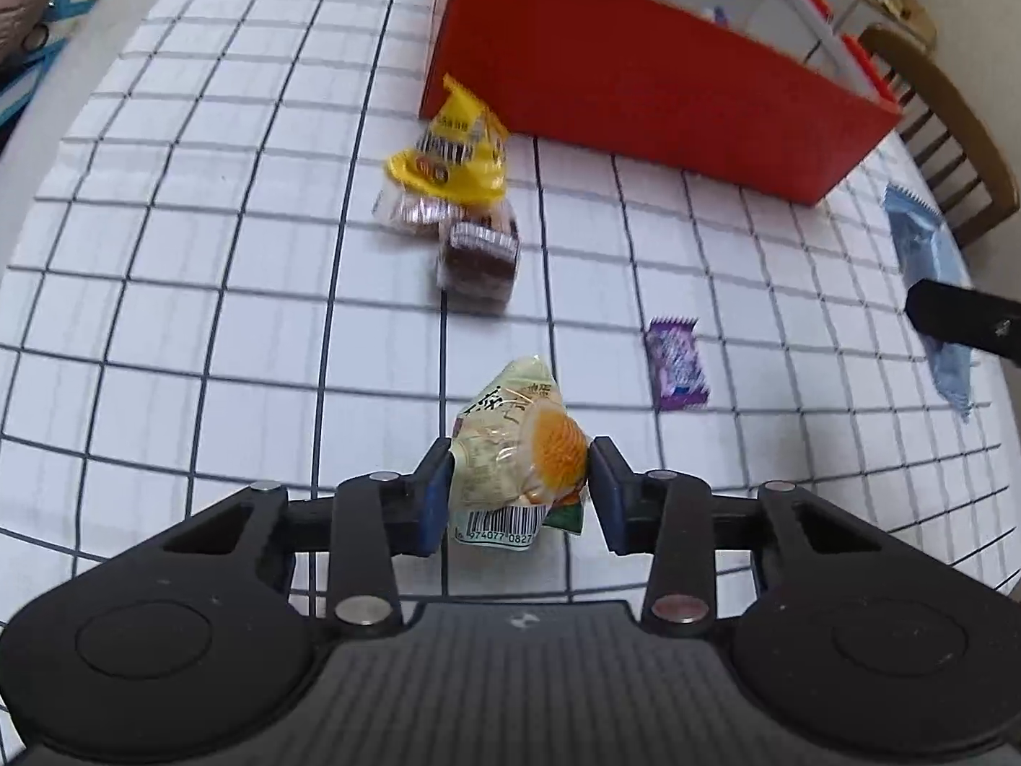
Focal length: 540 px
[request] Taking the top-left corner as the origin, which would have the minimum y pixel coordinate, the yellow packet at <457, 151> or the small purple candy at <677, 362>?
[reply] the yellow packet
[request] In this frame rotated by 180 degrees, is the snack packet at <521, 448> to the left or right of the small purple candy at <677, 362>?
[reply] right
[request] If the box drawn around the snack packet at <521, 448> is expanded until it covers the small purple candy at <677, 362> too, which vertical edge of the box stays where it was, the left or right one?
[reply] left
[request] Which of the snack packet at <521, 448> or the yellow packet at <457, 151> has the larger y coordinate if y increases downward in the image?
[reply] the snack packet
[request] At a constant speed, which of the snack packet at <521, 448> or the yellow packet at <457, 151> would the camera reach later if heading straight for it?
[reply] the yellow packet
